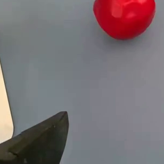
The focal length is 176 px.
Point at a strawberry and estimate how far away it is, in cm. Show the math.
Pixel: (124, 14)
Edges: (95, 16), (154, 16)
Span in the image = 154 − 95 = 59 px
Actual span ≈ 6.5 cm
Distance = focal length × actual span ÷ span in the image = 176 × 6.5 ÷ 59 = 19.4 cm
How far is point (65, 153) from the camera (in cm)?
19.1
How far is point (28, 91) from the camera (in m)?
0.213
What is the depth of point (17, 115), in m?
0.205
